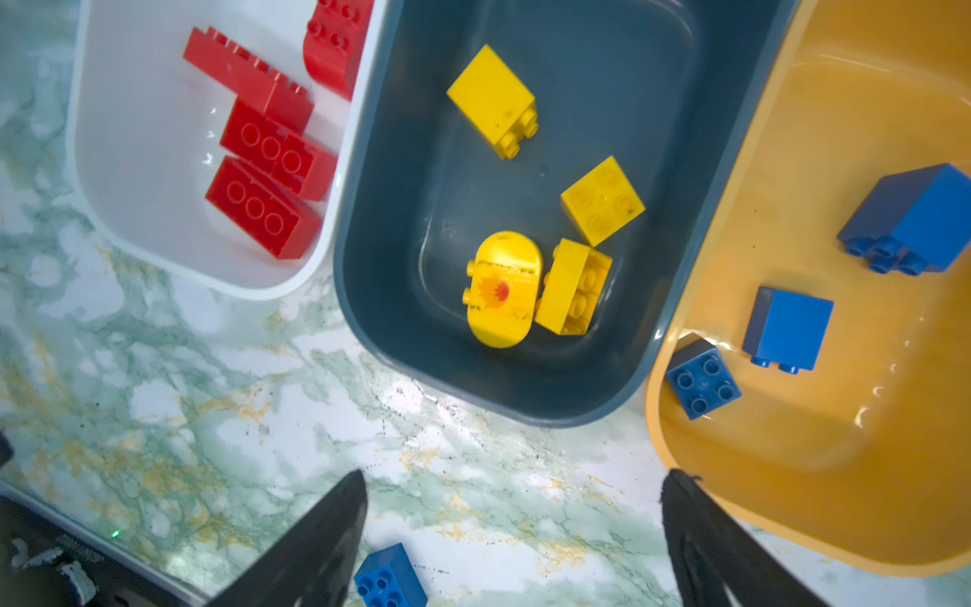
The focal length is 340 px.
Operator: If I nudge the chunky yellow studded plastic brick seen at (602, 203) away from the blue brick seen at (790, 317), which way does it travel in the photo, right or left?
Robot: left
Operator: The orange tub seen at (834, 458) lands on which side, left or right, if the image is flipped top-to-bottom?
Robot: right
